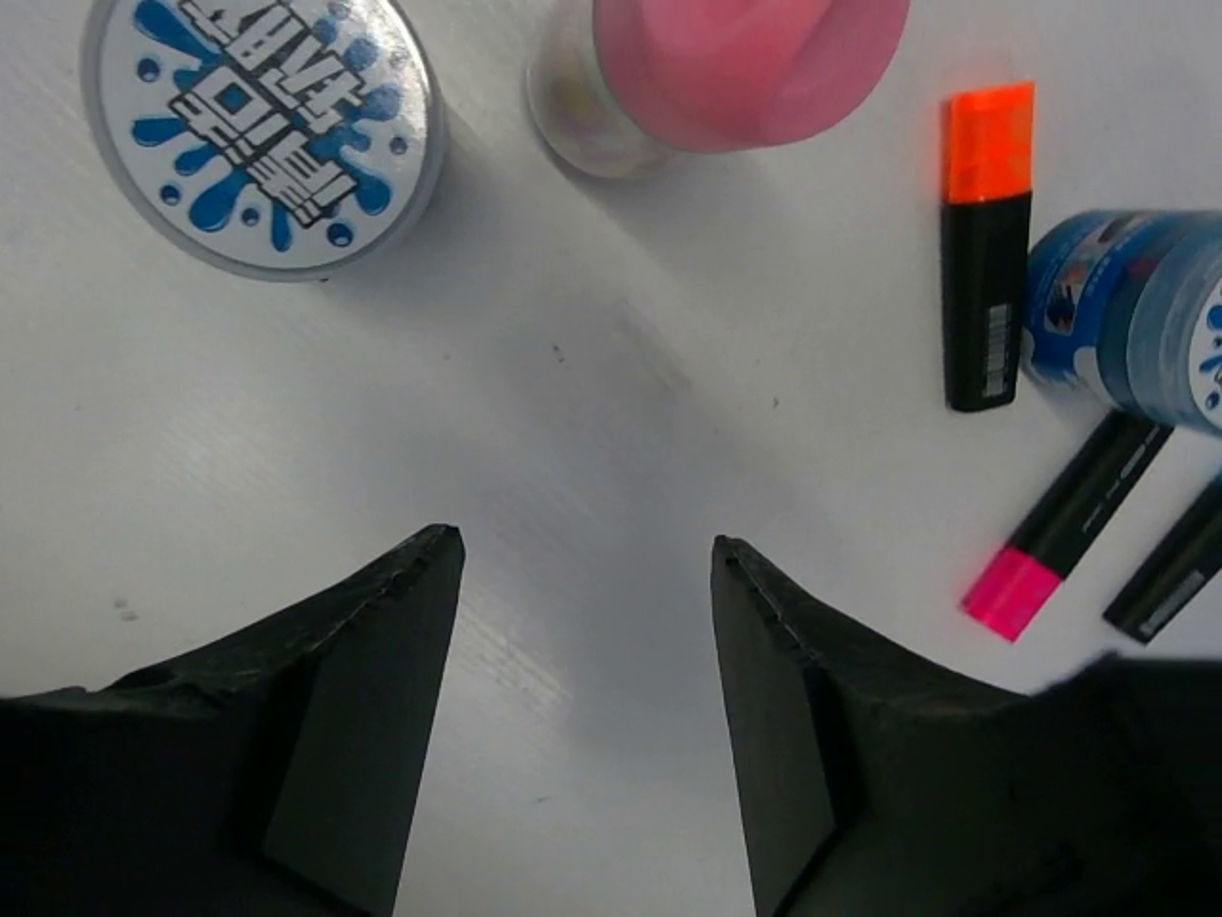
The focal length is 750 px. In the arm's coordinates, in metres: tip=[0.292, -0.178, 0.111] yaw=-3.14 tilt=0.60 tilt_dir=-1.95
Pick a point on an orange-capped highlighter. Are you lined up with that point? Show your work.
Orange-capped highlighter: at (990, 123)
Going straight down, the gripper lands at: (517, 419)
Offset right in the picture ~ 0.145 m
Offset up in the picture ~ 0.090 m
Picture right, in the arm's axes = (cos(yaw), sin(yaw)) = (cos(-3.14), sin(-3.14)) = (-1.000, -0.002)
Picture up, in the arm's axes = (-sin(yaw), cos(yaw)) = (0.002, -1.000)
Move = offset right * picture right + offset up * picture up = 0.145 * (-1.000, -0.002) + 0.090 * (0.002, -1.000) = (-0.145, -0.090) m
New position = tip + move = (0.292, -0.178) + (-0.145, -0.090) = (0.147, -0.268) m
Distance to move = sqrt((-0.145)**2 + (-0.090)**2) = 0.171 m
Lined up (within 0.02 m)? 0.171 >= 0.02, so no
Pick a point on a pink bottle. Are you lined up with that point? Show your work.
Pink bottle: at (634, 81)
Going straight down, the gripper lands at: (517, 419)
Offset right in the picture ~ 0.008 m
Offset up in the picture ~ 0.083 m
Picture right, in the arm's axes = (cos(yaw), sin(yaw)) = (cos(-3.14), sin(-3.14)) = (-1.000, -0.002)
Picture up, in the arm's axes = (-sin(yaw), cos(yaw)) = (0.002, -1.000)
Move = offset right * picture right + offset up * picture up = 0.008 * (-1.000, -0.002) + 0.083 * (0.002, -1.000) = (-0.008, -0.083) m
New position = tip + move = (0.292, -0.178) + (-0.008, -0.083) = (0.284, -0.261) m
Distance to move = sqrt((-0.008)**2 + (-0.083)**2) = 0.083 m
Lined up (within 0.02 m)? 0.083 >= 0.02, so no
